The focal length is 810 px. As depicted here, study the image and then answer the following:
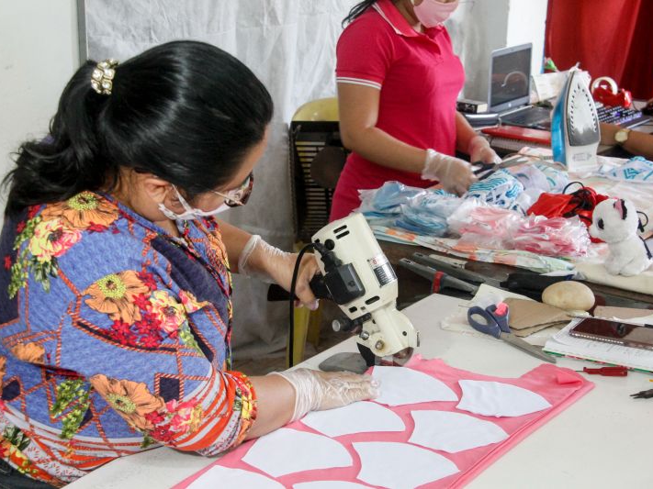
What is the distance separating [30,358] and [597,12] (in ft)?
15.3

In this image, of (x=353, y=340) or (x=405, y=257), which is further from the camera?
(x=405, y=257)

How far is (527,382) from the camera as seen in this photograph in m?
1.53

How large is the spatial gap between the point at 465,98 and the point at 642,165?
1794 mm

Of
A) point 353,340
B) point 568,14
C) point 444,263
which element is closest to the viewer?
point 353,340

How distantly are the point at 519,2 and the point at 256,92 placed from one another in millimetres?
3626

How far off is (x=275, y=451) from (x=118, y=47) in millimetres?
1810

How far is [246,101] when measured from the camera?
1186 mm

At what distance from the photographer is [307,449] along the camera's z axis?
1.30 m

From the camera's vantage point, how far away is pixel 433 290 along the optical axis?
6.65ft

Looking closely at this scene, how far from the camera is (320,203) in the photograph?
346 centimetres

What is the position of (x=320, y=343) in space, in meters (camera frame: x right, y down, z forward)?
(-0.03, 0.46, 3.74)

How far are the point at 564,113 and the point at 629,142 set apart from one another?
0.59 meters

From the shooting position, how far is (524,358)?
163cm

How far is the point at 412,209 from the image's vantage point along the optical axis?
2.33 m

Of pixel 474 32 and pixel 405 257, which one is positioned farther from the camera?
pixel 474 32

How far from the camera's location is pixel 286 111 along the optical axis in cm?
346

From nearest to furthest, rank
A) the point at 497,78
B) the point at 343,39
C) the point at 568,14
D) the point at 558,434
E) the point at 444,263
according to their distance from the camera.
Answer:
the point at 558,434 < the point at 444,263 < the point at 343,39 < the point at 497,78 < the point at 568,14

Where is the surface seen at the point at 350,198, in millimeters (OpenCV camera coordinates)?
(81, -155, 2723)

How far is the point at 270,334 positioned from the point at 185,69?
8.53ft

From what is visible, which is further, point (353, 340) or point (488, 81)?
point (488, 81)

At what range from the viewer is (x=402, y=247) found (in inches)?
87.9

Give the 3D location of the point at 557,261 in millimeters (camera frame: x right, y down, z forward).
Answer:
(589, 42, 2053)
